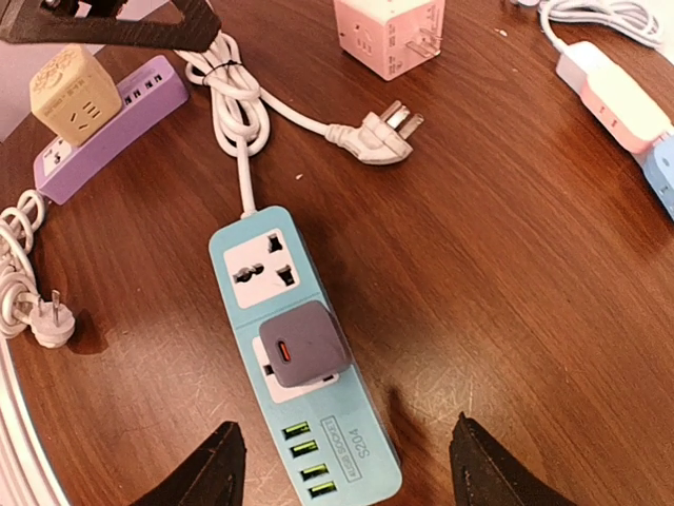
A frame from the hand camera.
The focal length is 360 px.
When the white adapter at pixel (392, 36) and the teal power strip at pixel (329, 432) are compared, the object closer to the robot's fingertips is the teal power strip.
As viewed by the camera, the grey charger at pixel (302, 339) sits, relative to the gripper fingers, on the left.
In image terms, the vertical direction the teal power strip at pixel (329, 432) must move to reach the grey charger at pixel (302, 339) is up.
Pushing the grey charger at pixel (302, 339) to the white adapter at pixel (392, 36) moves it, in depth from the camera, farther
